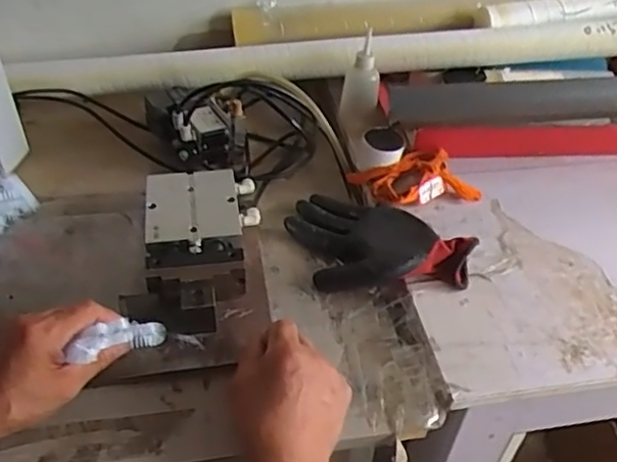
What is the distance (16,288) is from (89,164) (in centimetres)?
23.7

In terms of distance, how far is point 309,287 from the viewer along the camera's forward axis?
2.165 ft

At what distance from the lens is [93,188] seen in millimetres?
763

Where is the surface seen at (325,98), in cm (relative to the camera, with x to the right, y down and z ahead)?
(2.5, -19.5, 92.5)

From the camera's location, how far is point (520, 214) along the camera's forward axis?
0.797m

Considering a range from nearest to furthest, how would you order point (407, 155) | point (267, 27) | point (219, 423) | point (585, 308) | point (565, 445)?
point (219, 423) → point (585, 308) → point (407, 155) → point (267, 27) → point (565, 445)

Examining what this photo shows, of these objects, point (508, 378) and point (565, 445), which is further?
point (565, 445)

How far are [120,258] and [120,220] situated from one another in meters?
0.058

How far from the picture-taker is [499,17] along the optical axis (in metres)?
0.919

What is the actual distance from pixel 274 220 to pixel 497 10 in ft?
1.549

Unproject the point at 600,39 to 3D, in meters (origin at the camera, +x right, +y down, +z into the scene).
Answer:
(0.414, -0.272, 0.891)

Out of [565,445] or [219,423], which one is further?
[565,445]

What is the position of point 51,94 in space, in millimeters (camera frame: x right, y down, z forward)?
(-340, -181, 832)

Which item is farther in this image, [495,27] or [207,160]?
[495,27]

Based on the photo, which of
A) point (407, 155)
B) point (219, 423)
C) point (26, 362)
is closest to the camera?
point (26, 362)

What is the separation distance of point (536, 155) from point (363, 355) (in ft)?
1.301

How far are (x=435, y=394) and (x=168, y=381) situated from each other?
0.238m

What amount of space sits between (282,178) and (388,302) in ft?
0.765

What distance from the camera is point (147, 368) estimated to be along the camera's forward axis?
1.872 feet

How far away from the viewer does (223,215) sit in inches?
26.26

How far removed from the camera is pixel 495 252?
0.683m

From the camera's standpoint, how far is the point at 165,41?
946mm

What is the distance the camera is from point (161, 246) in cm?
63.2
